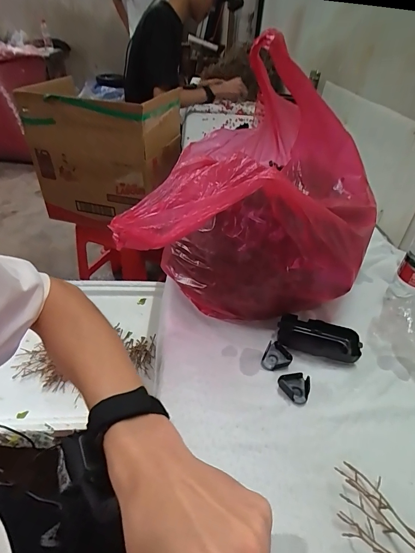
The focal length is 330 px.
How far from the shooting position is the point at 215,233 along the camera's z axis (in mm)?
452

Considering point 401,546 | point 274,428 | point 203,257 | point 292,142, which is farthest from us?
point 292,142

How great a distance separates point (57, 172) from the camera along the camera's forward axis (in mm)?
1167

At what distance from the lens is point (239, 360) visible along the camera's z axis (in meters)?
0.45

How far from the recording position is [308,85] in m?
0.41

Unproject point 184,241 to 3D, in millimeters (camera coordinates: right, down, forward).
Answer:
(-34, -51, 480)

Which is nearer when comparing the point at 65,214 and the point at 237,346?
the point at 237,346

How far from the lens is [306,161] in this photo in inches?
22.88

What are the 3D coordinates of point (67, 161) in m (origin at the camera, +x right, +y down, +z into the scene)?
(-0.478, -0.392, 1.124)

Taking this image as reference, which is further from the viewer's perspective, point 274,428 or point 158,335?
point 158,335

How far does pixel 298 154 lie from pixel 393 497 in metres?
0.51

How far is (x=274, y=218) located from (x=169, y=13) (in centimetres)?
123.1

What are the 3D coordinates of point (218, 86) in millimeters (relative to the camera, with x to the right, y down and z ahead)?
(55, -981, 1704)

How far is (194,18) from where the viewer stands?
1.52 metres

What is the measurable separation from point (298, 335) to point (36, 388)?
0.69 m

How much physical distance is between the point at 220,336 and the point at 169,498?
0.943 feet

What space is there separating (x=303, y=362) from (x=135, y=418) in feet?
0.90

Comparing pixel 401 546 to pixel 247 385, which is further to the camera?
pixel 247 385

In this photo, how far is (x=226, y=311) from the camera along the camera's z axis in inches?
18.62

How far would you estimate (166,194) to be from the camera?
42.9cm

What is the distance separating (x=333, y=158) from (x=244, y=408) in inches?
16.28

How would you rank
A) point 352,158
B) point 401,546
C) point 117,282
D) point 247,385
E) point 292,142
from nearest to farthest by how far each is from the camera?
point 401,546, point 247,385, point 352,158, point 292,142, point 117,282

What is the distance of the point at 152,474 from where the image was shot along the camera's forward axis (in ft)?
0.72
